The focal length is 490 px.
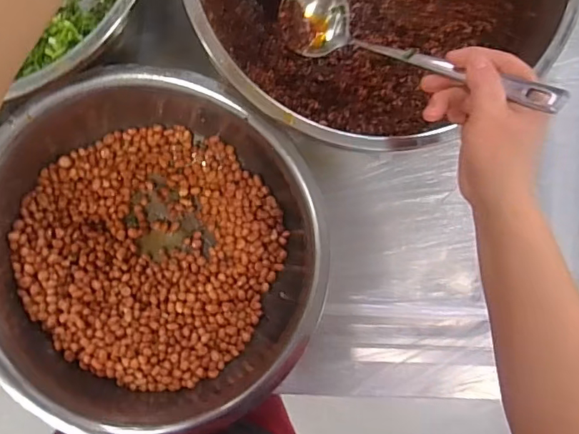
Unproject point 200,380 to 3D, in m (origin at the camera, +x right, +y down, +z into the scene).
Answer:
(-0.095, 0.173, 0.515)

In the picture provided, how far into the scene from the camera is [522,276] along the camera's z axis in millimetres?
342

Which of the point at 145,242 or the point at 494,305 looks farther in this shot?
the point at 145,242

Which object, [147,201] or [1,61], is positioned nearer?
[1,61]

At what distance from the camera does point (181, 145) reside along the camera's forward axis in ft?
1.813

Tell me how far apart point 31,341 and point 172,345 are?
15.1cm

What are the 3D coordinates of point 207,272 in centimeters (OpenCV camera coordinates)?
(-9.4, 6.4, 55.5)

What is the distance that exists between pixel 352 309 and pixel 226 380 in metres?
0.169

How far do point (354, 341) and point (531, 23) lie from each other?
1.241ft

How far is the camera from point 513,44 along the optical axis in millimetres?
499

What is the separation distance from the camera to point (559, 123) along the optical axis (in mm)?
597

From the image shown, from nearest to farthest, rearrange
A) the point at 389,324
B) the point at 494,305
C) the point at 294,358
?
the point at 494,305 < the point at 294,358 < the point at 389,324

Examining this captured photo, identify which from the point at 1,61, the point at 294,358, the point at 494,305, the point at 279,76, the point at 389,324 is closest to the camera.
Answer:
the point at 1,61

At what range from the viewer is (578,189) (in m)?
0.605

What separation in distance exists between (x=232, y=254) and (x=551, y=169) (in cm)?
38.6

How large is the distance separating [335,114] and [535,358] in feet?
0.890

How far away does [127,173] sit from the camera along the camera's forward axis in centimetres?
55.3

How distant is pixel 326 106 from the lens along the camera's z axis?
1.616 feet

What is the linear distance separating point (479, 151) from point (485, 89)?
0.134ft

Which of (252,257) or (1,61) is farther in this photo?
(252,257)

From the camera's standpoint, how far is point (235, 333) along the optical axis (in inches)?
21.05

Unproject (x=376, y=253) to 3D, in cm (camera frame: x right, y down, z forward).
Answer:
(10.2, 4.4, 59.7)

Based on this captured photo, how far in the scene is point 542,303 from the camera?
1.104 feet
